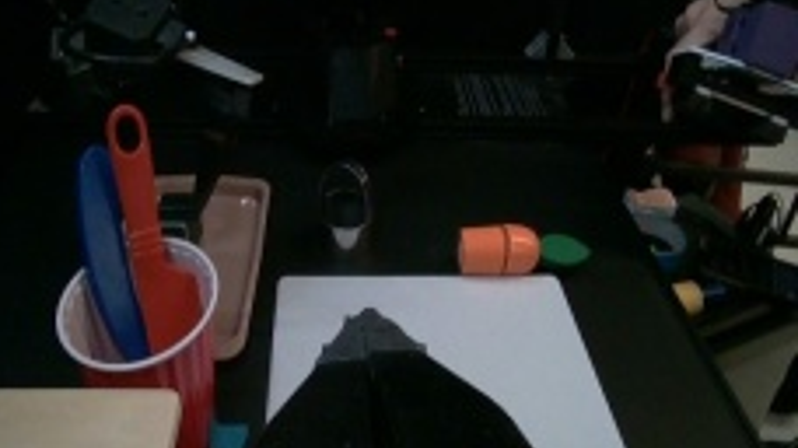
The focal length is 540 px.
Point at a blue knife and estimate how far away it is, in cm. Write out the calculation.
Pixel: (106, 243)
Edge pixels: (86, 258), (123, 250)
Size in pixels = sqrt((123 - 86)**2 + (258 - 250)**2) = 38 px
True size ~ 2.2 cm
Depth = focal length * true size / size in pixels = 540 * 2.2 / 38 = 31.3 cm
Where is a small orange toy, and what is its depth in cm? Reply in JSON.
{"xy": [505, 250], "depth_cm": 47.7}
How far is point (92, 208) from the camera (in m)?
0.323
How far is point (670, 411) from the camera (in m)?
0.397
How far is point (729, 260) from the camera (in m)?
0.750
